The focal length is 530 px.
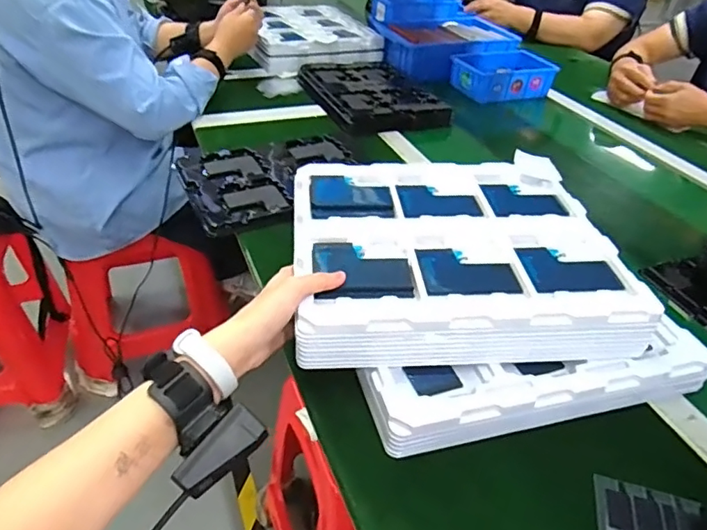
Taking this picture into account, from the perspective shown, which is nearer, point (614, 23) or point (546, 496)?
point (546, 496)

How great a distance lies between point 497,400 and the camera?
1.492 feet

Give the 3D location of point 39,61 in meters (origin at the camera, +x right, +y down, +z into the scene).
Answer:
(-0.514, -0.333, 0.867)

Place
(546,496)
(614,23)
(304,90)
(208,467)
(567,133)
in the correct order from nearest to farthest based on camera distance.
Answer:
(208,467) → (546,496) → (304,90) → (614,23) → (567,133)

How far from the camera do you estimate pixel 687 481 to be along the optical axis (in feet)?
1.454

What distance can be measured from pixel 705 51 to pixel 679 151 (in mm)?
450

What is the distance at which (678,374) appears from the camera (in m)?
0.498

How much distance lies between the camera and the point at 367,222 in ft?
1.881

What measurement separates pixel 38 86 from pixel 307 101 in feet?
1.602

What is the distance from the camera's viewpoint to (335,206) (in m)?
0.597

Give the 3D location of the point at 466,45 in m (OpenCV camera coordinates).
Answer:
(0.269, -0.522, 1.260)

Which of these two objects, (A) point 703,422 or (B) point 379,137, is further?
(B) point 379,137

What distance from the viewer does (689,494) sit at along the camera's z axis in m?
0.435

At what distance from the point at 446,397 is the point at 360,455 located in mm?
89

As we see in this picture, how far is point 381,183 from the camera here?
64.0 cm

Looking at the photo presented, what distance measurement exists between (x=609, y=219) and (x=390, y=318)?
4.897 ft

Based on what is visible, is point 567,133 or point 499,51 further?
point 567,133

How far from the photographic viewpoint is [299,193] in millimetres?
623

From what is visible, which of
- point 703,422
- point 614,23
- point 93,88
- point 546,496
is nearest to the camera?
point 546,496

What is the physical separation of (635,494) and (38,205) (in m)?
1.090

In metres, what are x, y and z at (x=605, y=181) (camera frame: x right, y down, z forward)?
(0.838, -0.279, 1.767)

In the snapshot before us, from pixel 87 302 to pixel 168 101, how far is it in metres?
0.579

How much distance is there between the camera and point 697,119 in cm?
106.2
